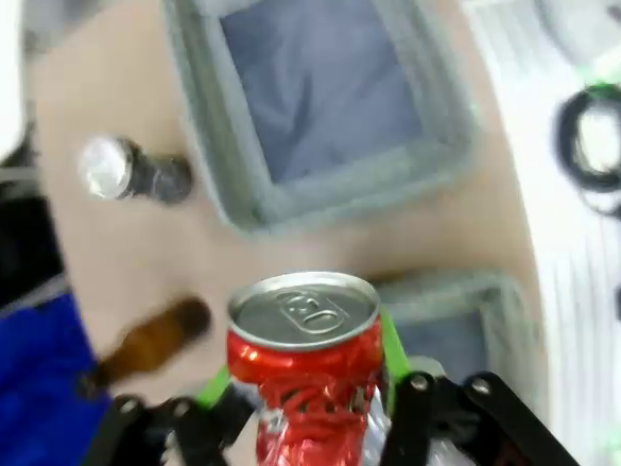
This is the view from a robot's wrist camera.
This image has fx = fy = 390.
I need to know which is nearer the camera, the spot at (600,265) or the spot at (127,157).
the spot at (127,157)

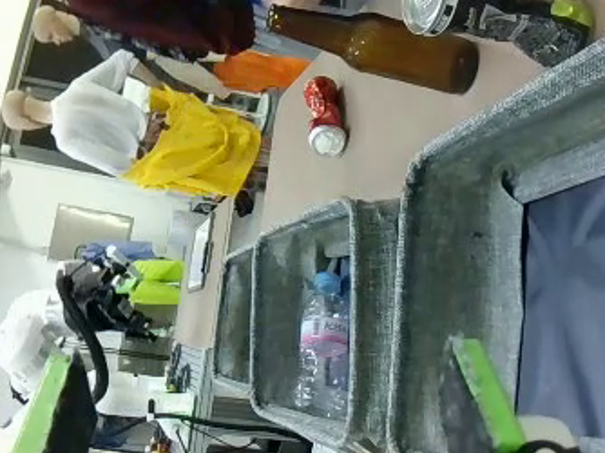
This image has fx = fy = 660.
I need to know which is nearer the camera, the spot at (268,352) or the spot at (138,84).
the spot at (268,352)

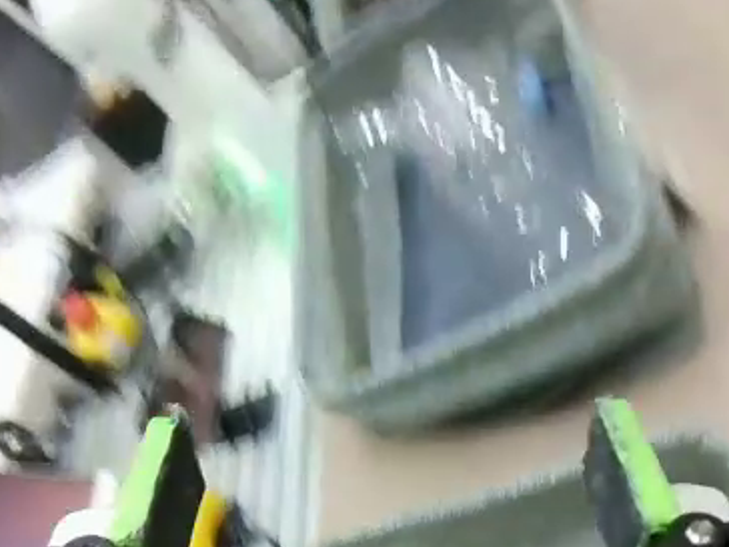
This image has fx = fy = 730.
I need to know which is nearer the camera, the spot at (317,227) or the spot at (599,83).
the spot at (599,83)

